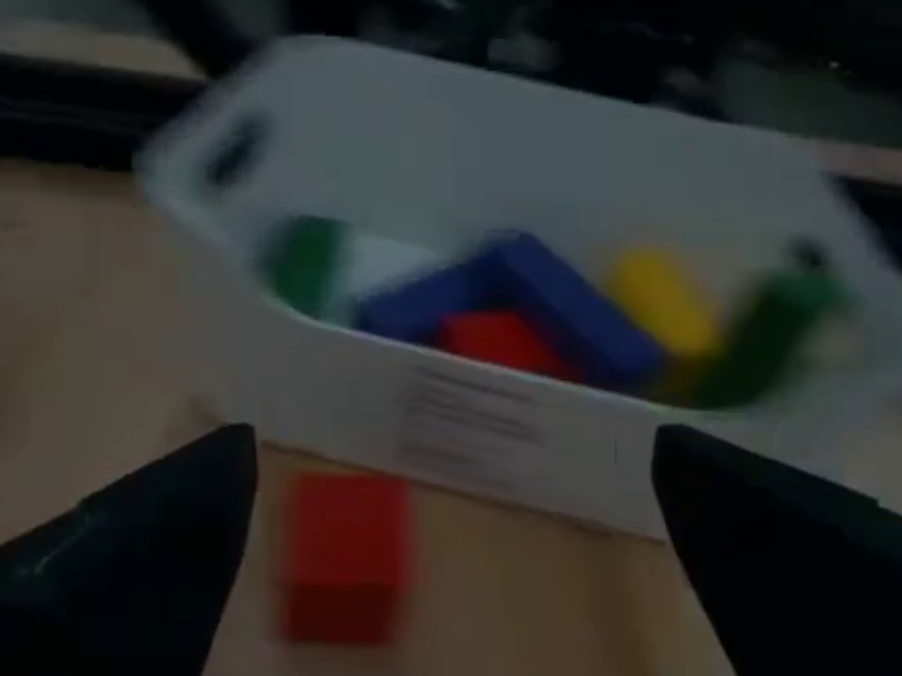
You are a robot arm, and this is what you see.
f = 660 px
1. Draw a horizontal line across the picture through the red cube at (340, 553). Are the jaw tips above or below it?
above
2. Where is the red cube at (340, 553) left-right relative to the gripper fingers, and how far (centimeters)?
left by 2.3 centimeters
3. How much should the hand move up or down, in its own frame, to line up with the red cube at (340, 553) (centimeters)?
down by 4.1 centimeters
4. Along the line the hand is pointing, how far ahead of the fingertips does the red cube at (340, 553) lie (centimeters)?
2.6 centimeters
